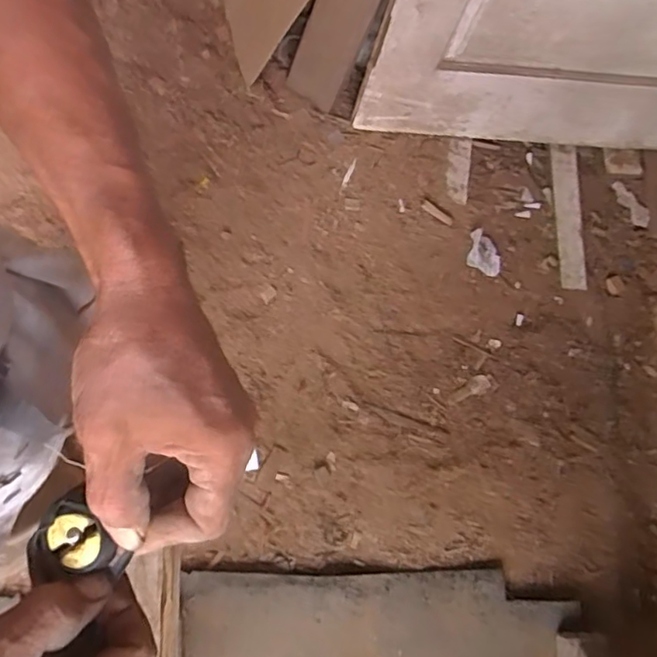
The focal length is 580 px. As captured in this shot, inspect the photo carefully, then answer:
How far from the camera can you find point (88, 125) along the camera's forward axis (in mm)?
247

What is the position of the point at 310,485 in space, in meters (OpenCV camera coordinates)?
(-0.045, 0.323, 1.200)

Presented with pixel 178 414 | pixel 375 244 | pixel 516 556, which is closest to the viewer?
pixel 178 414

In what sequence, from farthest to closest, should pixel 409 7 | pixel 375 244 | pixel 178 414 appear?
pixel 375 244
pixel 409 7
pixel 178 414

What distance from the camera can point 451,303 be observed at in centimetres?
133.2

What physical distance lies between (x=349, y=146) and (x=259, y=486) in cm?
79.8

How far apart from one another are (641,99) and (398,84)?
488 millimetres

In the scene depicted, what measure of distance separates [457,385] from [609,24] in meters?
0.731

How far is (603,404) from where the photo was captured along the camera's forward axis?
1337mm

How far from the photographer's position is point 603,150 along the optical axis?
1429 mm

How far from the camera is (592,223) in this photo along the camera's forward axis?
56.46 inches

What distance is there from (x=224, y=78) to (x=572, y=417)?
1.092m

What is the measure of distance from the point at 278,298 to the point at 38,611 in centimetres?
107.4

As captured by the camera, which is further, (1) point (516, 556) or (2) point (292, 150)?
(2) point (292, 150)

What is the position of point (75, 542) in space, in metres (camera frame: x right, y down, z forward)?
(-0.117, 0.098, 0.252)

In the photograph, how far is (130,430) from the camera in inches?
9.22

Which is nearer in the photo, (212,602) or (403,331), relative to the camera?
(212,602)

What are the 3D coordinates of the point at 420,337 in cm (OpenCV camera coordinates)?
(19.0, 1.7, 130.6)

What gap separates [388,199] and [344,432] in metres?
0.540

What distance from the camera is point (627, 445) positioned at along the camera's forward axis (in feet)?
4.346

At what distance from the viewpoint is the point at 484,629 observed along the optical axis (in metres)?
1.160

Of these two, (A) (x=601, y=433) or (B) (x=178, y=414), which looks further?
(A) (x=601, y=433)

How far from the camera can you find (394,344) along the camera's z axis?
1.299 metres
